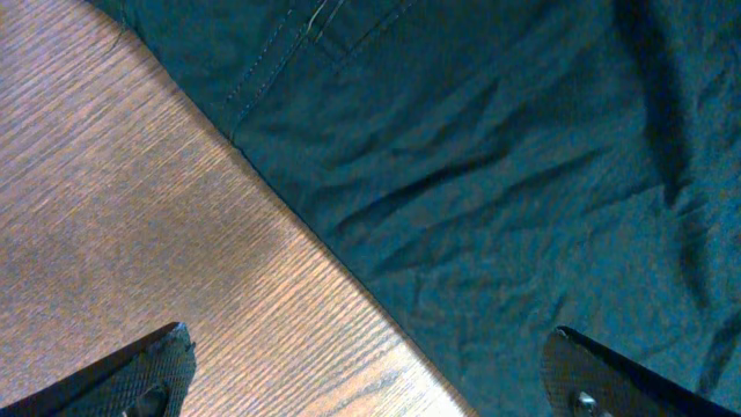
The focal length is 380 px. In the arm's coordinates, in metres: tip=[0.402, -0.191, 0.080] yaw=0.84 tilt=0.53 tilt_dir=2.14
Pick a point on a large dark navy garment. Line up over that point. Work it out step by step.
Large dark navy garment: pixel (492, 139)
Where the gripper would land: (338, 293)
Error right in the image ≈ 0.083 m
Error up in the image ≈ 0.081 m
Image right, in the arm's axes = (cos(yaw), sin(yaw)) = (cos(0.84), sin(0.84)) = (0.667, 0.745)
Image up, in the arm's axes = (-sin(yaw), cos(yaw)) = (-0.745, 0.667)
Move = error right · image right + error up · image up = 0.083 · (0.667, 0.745) + 0.081 · (-0.745, 0.667) = (-0.005, 0.116) m
Goal = tip + move = (0.402, -0.191) + (-0.005, 0.116) = (0.397, -0.075) m
Distance to move = √((-0.005)² + 0.116²) = 0.116 m
Lined up to begin with (within 0.02 m)? 0.116 ≥ 0.02, so no
